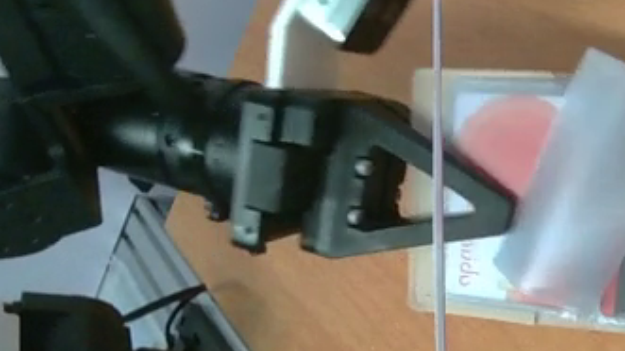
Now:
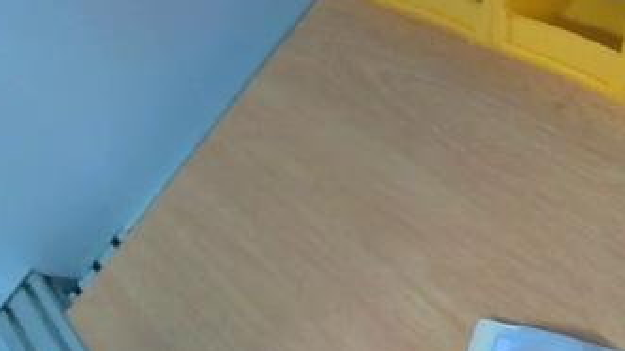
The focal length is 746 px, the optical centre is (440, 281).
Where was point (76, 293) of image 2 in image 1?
[170, 205]
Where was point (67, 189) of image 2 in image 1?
hidden
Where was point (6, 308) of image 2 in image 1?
[123, 234]
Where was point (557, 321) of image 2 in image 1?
hidden
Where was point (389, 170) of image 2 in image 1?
out of view
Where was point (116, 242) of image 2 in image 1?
hidden
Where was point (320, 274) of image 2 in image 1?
hidden
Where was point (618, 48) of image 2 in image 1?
out of view
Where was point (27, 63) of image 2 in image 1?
out of view
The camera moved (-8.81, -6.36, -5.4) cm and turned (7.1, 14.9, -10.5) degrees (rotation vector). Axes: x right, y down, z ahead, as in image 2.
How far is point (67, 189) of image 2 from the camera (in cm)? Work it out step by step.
Same point in image 1: hidden, so can't triangulate
Depth by eye ≈ 71.1 cm
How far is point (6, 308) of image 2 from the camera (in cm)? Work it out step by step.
Same point in image 1: (123, 234)
Lens distortion: small
Without the rotation = (123, 234) rotated by (-7.1, -14.9, 10.5) degrees = (-129, 241)
Shift in x = -129 - 6 = -135 px
Pixels from centre = -129 - 440 = -569 px
Depth = (focal length · move right - pixels from centre · move ahead) / shift = (746 · (-8.81) - (-569) · (-5.4)) / (-135) = (-6572.26 - 3072.6) / (-135) = -9644.86 / (-135) = 71.4 cm
